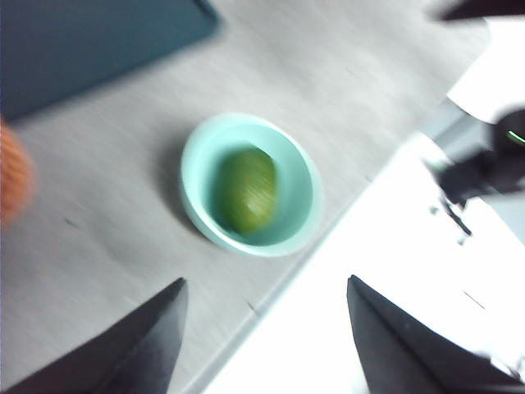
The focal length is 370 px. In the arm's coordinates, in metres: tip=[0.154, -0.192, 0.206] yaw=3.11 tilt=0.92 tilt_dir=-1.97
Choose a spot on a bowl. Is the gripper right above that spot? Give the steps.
Bowl: pixel (305, 169)
Spot straight below the gripper: (160, 345)
Offset right in the picture ≈ 0.100 m
Offset up in the picture ≈ 0.148 m
Picture right, in the arm's axes = (cos(yaw), sin(yaw)) = (cos(3.11), sin(3.11)) = (-1.000, 0.032)
Picture up, in the arm's axes = (-sin(yaw), cos(yaw)) = (-0.032, -1.000)
Move = offset right × picture right + offset up × picture up = 0.100 × (-1.000, 0.032) + 0.148 × (-0.032, -1.000) = (-0.105, -0.145) m
Goal = tip + move = (0.154, -0.192) + (-0.105, -0.145) = (0.049, -0.337) m
Distance to move = √((-0.105)² + (-0.145)²) = 0.179 m
Lined up (within 0.02 m)? 0.179 ≥ 0.02, so no
